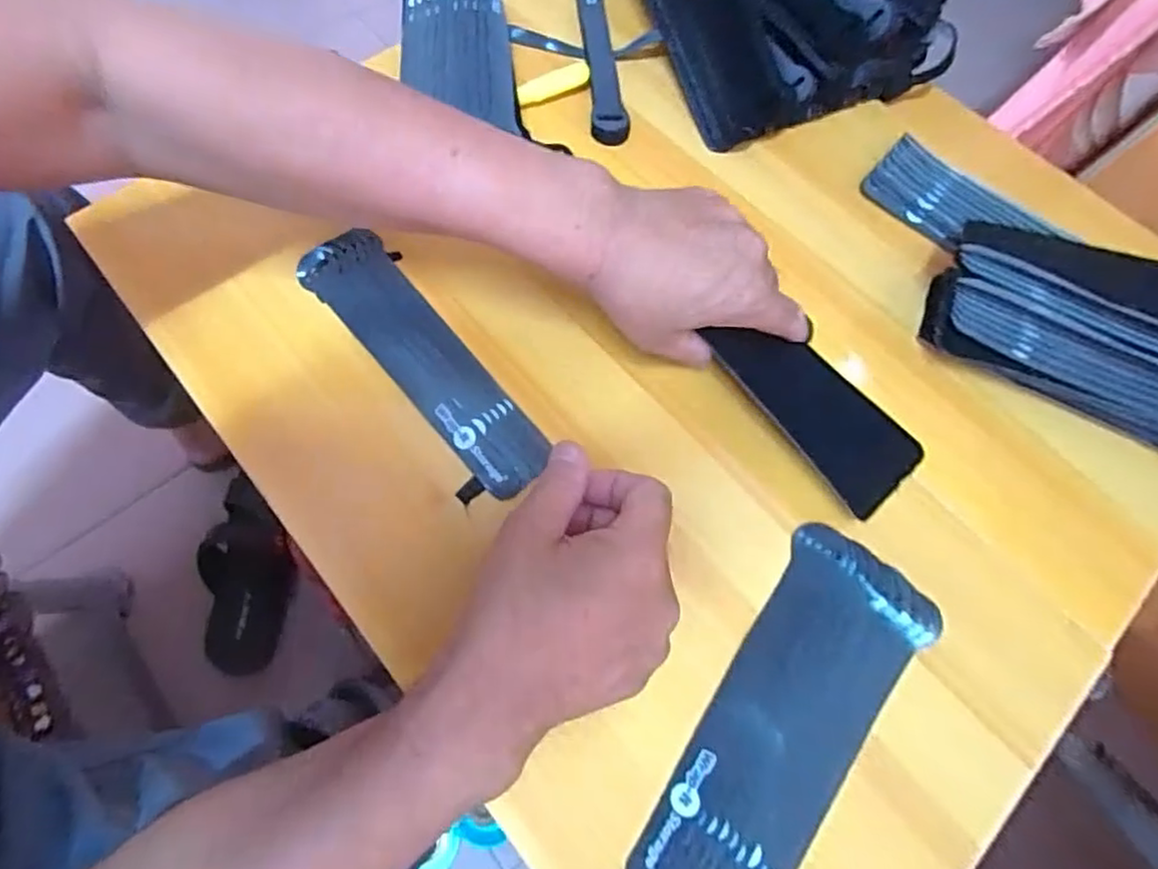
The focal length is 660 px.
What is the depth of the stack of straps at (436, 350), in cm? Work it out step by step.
Edge pixels: (324, 242), (530, 485)
True span ≈ 19.6 cm
Span in the image = sqrt((530 - 324)^2 + (485 - 242)^2) = 319 px
Depth = focal length * true span / span in the image = 660 * 19.6 / 319 = 40.6 cm
